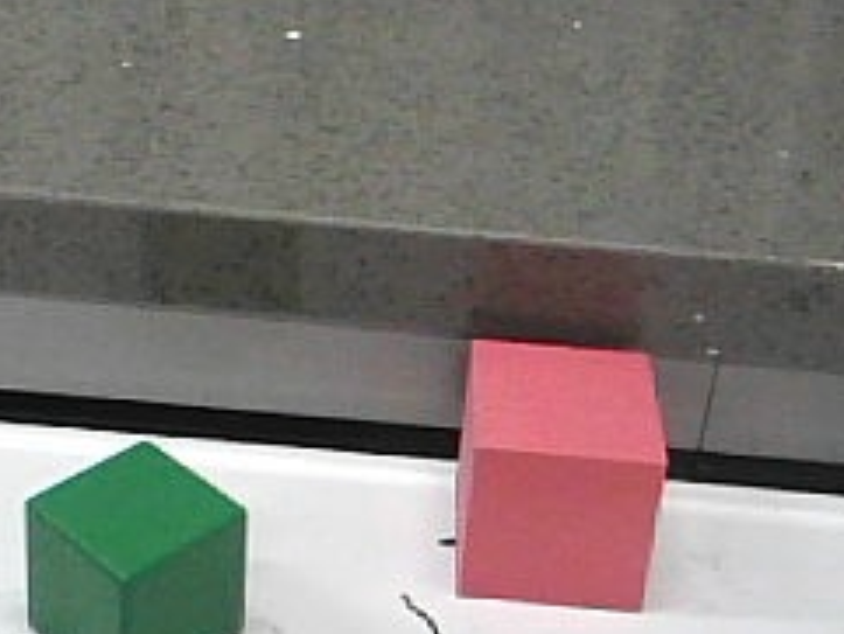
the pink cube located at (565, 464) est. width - 0.062 m.
